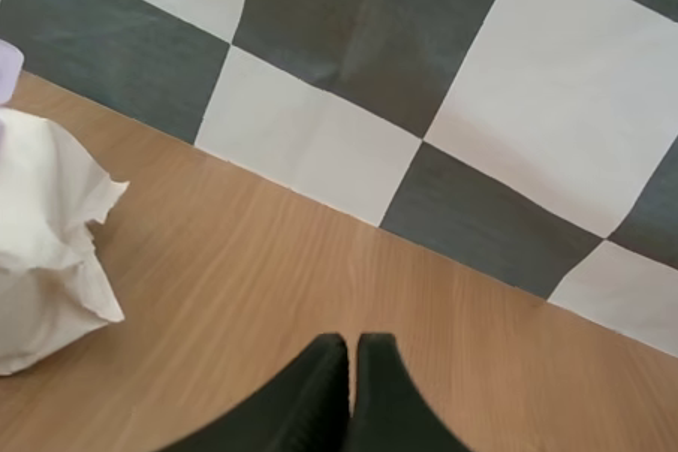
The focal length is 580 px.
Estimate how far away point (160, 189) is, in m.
0.379
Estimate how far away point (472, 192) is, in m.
0.445
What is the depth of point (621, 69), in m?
0.378
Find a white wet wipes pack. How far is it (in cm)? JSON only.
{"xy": [24, 286], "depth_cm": 21.2}
